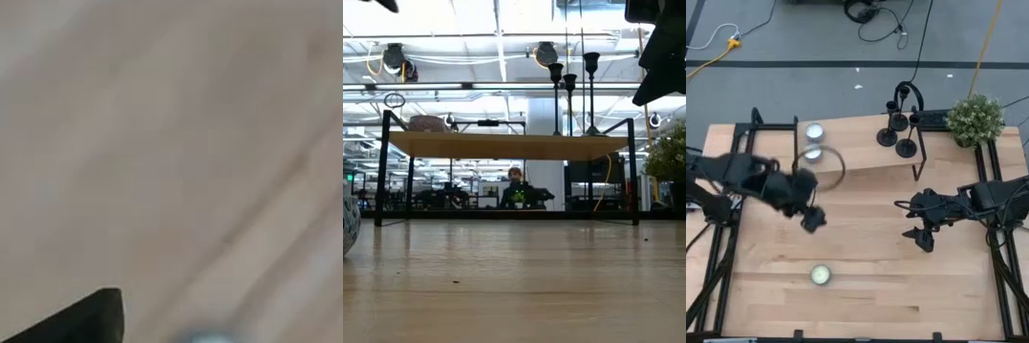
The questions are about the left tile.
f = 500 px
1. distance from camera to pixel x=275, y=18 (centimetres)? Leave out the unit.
41.3
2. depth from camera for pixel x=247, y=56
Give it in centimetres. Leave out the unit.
40.3
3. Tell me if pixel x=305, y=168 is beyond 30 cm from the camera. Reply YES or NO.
YES
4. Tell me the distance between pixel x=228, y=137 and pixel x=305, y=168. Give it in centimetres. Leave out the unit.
7.3
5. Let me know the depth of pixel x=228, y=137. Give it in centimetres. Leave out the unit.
39.4
